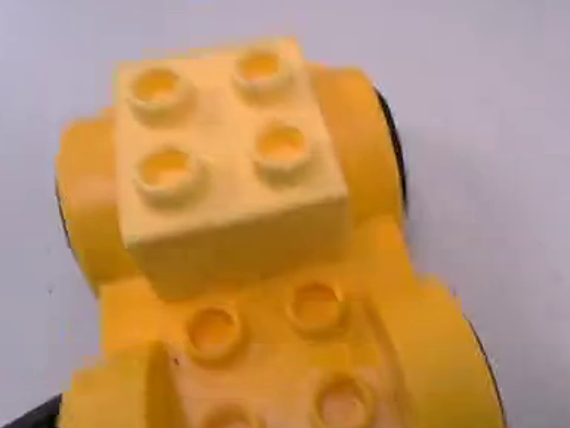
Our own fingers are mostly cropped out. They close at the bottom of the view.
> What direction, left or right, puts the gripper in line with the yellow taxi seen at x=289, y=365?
left
